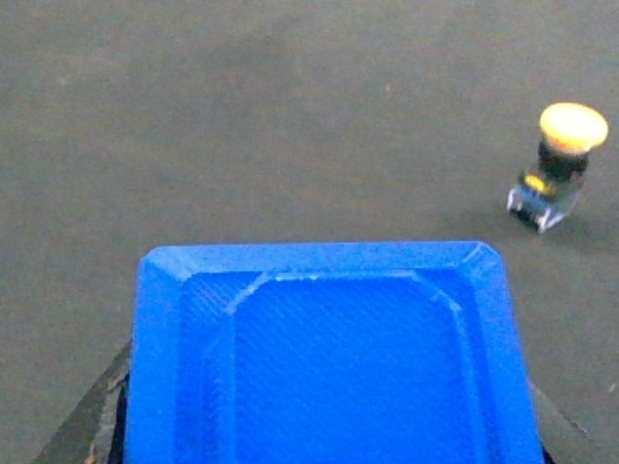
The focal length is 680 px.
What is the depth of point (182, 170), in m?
0.500
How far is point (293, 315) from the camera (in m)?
0.070
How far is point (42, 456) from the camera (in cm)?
6.9
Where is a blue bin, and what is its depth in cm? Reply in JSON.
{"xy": [333, 439], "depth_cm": 6.6}
